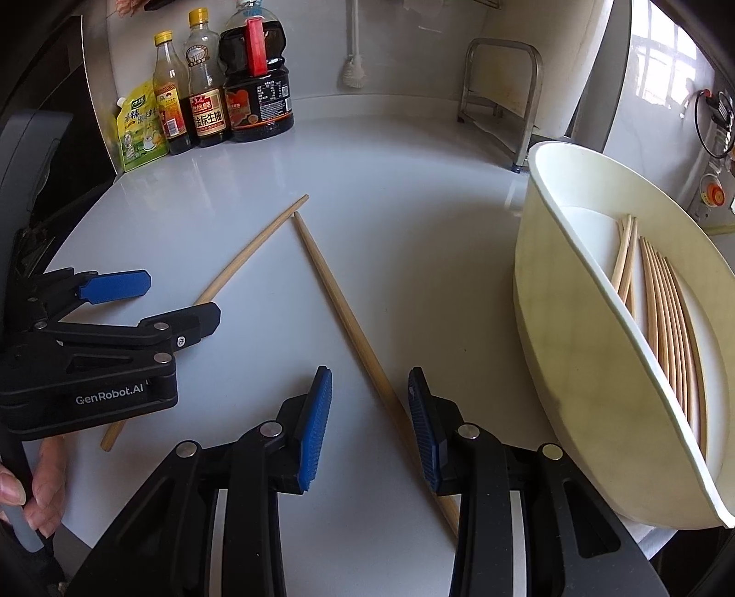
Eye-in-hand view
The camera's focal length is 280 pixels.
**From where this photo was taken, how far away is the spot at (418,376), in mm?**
The spot at (418,376) sits about 108 millimeters away.

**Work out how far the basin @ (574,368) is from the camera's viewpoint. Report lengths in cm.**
It's about 7.9 centimeters away.

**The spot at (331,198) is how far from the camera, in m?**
It's roughly 0.225 meters from the lens.

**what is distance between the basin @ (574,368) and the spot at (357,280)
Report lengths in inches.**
5.0 inches or so.

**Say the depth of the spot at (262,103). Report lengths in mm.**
About 294 millimeters from the camera.

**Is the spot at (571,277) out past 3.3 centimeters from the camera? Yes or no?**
yes

